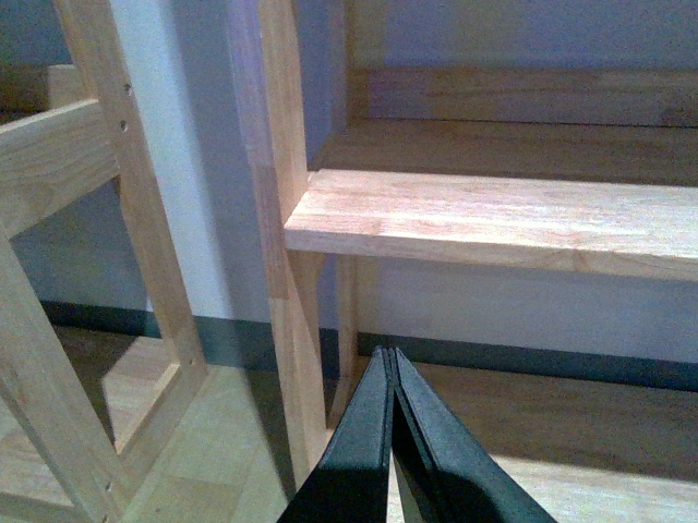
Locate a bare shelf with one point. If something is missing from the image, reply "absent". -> x=491, y=213
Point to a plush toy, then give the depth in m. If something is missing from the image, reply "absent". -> absent
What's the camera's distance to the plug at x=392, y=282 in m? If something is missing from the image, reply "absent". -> absent
